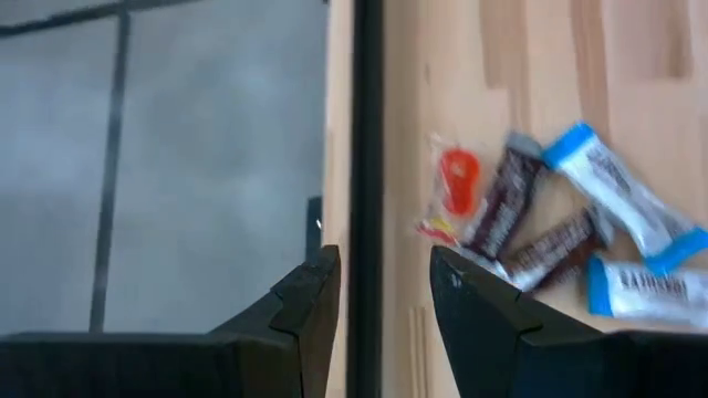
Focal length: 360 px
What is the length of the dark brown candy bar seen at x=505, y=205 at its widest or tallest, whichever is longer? 7.8 cm
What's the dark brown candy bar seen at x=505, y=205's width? 2.5 cm
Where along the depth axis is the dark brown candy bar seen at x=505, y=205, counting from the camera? 21.6 cm
